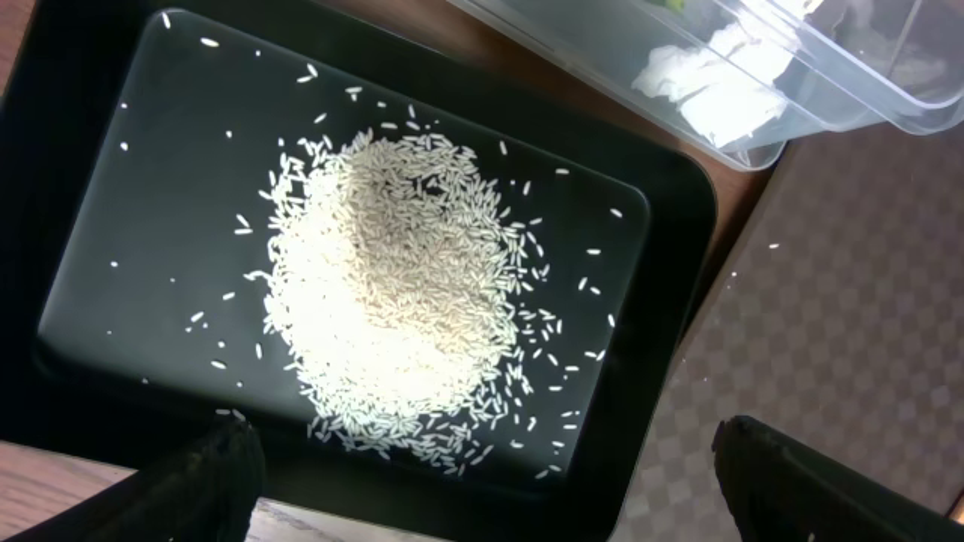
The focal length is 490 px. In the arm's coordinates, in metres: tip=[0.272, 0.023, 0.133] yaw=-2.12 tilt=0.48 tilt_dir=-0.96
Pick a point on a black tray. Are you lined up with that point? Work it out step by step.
Black tray: at (95, 416)
Spot straight below the gripper: (424, 337)
Gap right in the picture: about -0.136 m
Gap up in the picture: about -0.028 m
Picture right, in the arm's axes = (cos(yaw), sin(yaw)) = (cos(-2.12), sin(-2.12)) = (-0.522, -0.853)
Picture up, in the arm's axes = (-sin(yaw), cos(yaw)) = (0.853, -0.522)
Move = gap right * picture right + gap up * picture up = -0.136 * (-0.522, -0.853) + (-0.028) * (0.853, -0.522) = (0.047, 0.131) m
Target = tip + move = (0.272, 0.023) + (0.047, 0.131) = (0.319, 0.154) m
Length of the move = sqrt(0.047^2 + 0.131^2) = 0.139 m
Lined up (within 0.02 m)? 0.139 >= 0.02, so no
